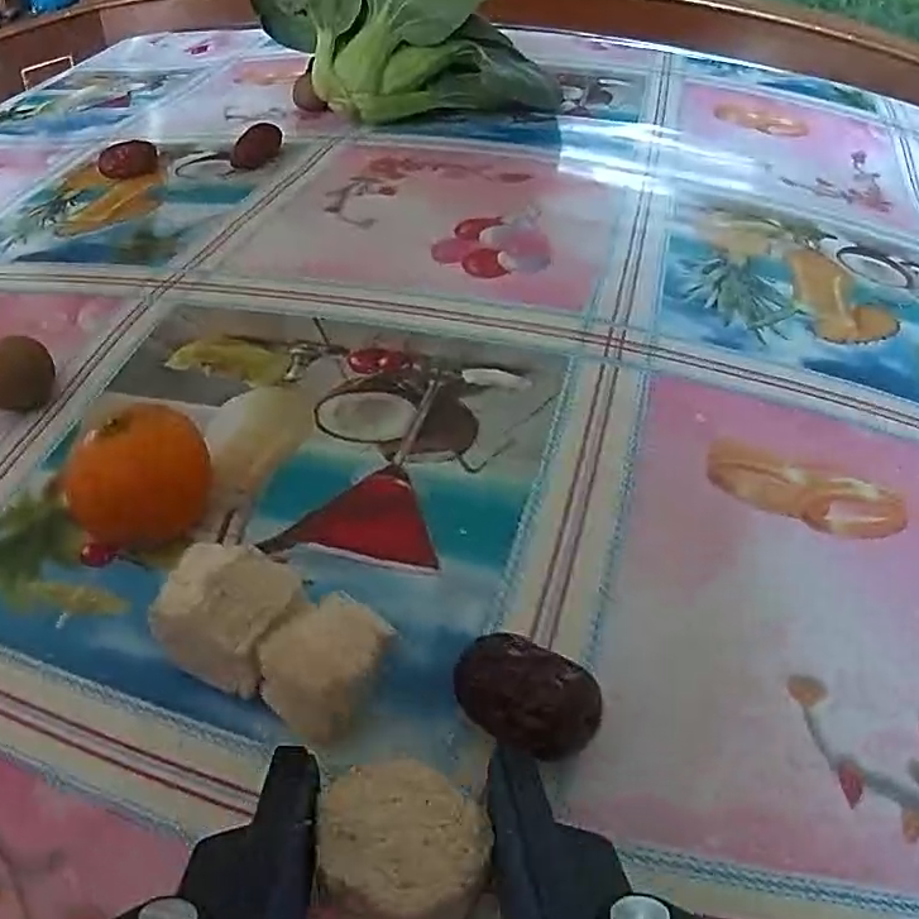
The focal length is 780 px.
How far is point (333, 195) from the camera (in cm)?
28.3
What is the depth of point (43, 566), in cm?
16.5
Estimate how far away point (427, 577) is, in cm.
15.9
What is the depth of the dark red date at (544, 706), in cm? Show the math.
True span ≈ 2.7 cm
Edges: (455, 663), (596, 732)
Span in pixels = √((596 - 455)² + (732 - 663)²) = 157 px
Distance = focal length × true span / span in pixels = 780 × 2.7 / 157 = 13.4 cm
